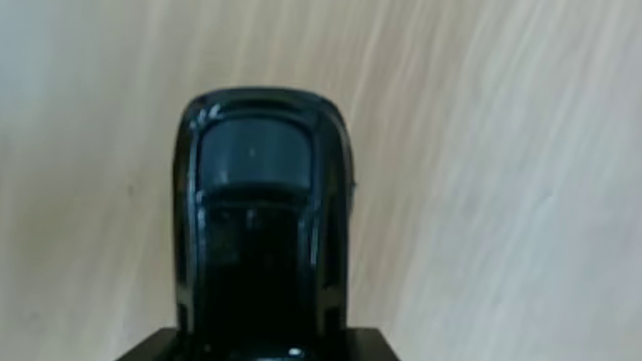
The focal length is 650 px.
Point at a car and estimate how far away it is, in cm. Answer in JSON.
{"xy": [264, 153], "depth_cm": 10.2}
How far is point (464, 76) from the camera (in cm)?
16.4
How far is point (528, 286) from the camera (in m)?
0.17
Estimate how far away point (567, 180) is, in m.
0.17
